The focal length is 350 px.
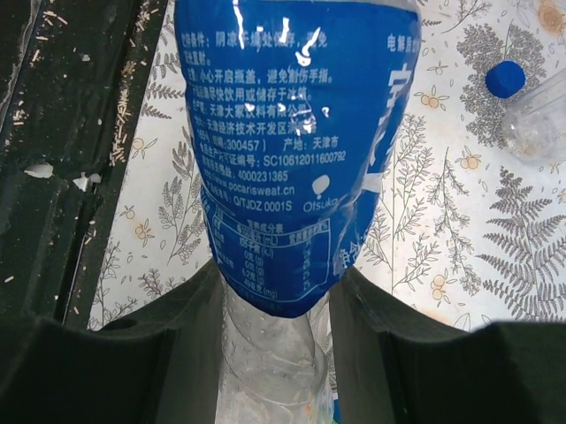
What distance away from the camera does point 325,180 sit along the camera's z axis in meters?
0.072

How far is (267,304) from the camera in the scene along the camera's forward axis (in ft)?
0.268

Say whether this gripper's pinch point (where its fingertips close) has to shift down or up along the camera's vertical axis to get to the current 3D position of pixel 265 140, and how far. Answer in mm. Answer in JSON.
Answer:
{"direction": "up", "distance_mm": 33}

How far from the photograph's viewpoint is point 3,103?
238mm

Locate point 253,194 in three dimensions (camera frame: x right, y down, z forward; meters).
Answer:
(-0.006, -0.004, 0.070)

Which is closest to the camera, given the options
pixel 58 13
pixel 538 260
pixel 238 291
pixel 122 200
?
pixel 238 291

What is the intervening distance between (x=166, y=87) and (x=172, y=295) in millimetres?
211

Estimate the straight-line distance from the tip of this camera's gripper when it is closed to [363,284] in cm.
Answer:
5.1

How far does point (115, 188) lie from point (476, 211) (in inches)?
11.16

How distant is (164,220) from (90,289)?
0.067m

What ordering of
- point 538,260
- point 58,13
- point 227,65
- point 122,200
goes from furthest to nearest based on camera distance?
point 538,260 → point 58,13 → point 122,200 → point 227,65

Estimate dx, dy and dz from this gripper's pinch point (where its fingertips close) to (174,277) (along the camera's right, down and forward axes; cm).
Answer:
(-7.3, 2.3, 8.8)

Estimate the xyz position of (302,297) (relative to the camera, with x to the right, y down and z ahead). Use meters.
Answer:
(0.004, 0.019, 0.082)

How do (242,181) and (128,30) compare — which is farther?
(128,30)

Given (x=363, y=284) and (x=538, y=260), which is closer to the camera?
(x=363, y=284)

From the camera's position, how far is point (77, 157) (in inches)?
9.67

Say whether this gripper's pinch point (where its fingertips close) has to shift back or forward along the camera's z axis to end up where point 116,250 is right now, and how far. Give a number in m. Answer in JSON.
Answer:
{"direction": "forward", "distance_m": 0.085}

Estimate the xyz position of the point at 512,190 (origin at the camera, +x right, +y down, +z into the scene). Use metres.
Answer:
(0.195, -0.022, 0.293)

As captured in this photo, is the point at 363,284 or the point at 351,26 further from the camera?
the point at 363,284

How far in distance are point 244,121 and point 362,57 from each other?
0.026m

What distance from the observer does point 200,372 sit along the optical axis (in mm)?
91

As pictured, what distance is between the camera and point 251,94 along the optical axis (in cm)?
6.3

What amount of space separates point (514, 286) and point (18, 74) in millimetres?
408

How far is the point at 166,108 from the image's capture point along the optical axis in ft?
0.845

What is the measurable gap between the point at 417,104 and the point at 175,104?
0.198 metres

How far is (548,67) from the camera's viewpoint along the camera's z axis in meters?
0.322

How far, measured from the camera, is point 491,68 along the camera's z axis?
312mm
